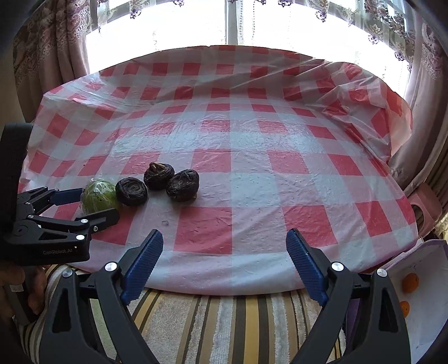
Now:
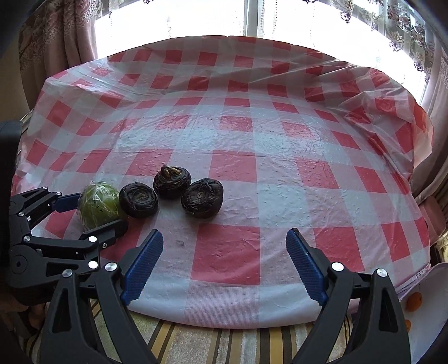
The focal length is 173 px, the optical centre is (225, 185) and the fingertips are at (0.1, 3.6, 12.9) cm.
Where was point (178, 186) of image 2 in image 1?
[163, 178]
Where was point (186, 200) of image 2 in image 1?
[169, 188]
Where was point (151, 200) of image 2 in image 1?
[142, 190]
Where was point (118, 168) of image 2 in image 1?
[114, 170]
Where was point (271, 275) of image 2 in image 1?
[242, 245]
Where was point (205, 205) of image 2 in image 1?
[184, 189]
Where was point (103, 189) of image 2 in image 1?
[102, 184]
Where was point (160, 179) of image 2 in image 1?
[148, 173]
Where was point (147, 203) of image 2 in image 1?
[138, 193]
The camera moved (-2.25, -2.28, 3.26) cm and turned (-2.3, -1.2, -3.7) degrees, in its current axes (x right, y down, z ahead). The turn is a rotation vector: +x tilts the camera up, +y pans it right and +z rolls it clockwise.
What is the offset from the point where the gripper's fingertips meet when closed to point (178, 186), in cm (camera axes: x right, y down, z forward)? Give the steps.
In image 1: (163, 178)
Lens distortion: small
Without the rotation = (163, 178) rotated by (2.3, 1.2, 3.7) degrees = (168, 167)
Parallax in y = 167 − 186 = -19 px
Pixels from centre = 167 − 185 = -18 px
Depth = (focal length × move down − pixels from centre × move ahead) ÷ parallax = (173 × (-2.28) − (-18) × 3.26) ÷ (-19) = (-394.44 − (-58.68)) ÷ (-19) = -335.76 ÷ (-19) = 17.7 cm
Right of the camera = (x − centre x) × depth ÷ focal length = (178 − 225) × 17.7 ÷ 173 = -4.8 cm
Down from the camera = (y − centre y) × depth ÷ focal length = (186 − 185) × 17.7 ÷ 173 = 0.1 cm
Offset = (right, down, depth) − fingertips = (-4.8, 0.1, 17.7) − (0.1, 3.6, 12.9) = (-4.9, -3.5, 4.8) cm
Between the fingers? no
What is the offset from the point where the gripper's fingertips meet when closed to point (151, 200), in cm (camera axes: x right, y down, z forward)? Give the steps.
In image 1: (142, 190)
Lens distortion: small
Without the rotation = (142, 190) rotated by (2.3, 1.2, 3.7) degrees = (146, 178)
Parallax in y = 178 − 200 = -22 px
Pixels from centre = 178 − 185 = -7 px
Depth = (focal length × move down − pixels from centre × move ahead) ÷ parallax = (173 × (-2.28) − (-7) × 3.26) ÷ (-22) = (-394.44 − (-22.82)) ÷ (-22) = -371.62 ÷ (-22) = 16.9 cm
Right of the camera ≈ -7.7 cm
Down from the camera ≈ 1.5 cm
Offset = (right, down, depth) − fingertips = (-7.7, 1.5, 16.9) − (0.1, 3.6, 12.9) = (-7.8, -2.1, 4.0) cm
Between the fingers? no
